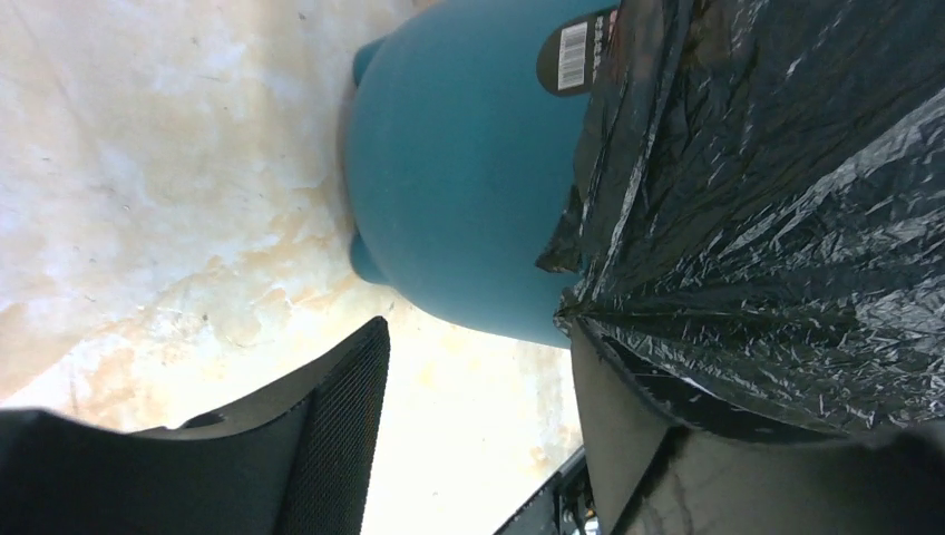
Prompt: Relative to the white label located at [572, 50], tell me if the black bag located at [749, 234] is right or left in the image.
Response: right

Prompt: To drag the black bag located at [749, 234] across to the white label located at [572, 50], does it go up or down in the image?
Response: up

